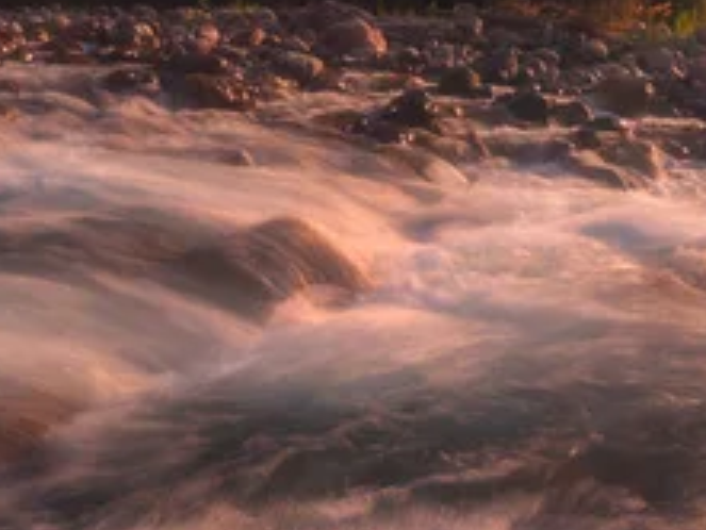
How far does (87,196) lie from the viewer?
5452mm

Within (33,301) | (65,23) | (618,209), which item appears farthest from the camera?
(65,23)

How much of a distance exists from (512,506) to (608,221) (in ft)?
10.6

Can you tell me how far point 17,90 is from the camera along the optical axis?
799 centimetres

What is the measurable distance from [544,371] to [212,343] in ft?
4.05

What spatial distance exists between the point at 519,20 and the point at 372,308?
412 inches

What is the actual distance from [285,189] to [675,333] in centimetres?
254

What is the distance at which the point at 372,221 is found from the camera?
18.7 feet

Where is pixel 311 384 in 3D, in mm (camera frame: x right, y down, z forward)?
(-127, 401, 3638)

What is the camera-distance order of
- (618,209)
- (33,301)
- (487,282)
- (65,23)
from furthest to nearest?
(65,23)
(618,209)
(487,282)
(33,301)

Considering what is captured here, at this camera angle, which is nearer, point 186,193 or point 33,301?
point 33,301

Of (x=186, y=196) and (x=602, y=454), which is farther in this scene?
(x=186, y=196)

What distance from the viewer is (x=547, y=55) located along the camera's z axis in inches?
456

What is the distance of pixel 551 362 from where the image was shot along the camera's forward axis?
386 cm

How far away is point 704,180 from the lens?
6.88 meters

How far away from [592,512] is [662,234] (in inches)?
123

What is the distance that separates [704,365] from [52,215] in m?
3.09

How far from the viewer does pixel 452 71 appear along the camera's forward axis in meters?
9.86

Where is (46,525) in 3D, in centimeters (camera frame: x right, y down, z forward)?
(-74, 64, 277)

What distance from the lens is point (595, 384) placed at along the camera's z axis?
11.9 feet

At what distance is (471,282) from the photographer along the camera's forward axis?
15.9ft

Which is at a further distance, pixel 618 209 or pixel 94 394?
pixel 618 209

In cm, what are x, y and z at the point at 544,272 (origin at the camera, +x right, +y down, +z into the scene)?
(93, 4, 497)
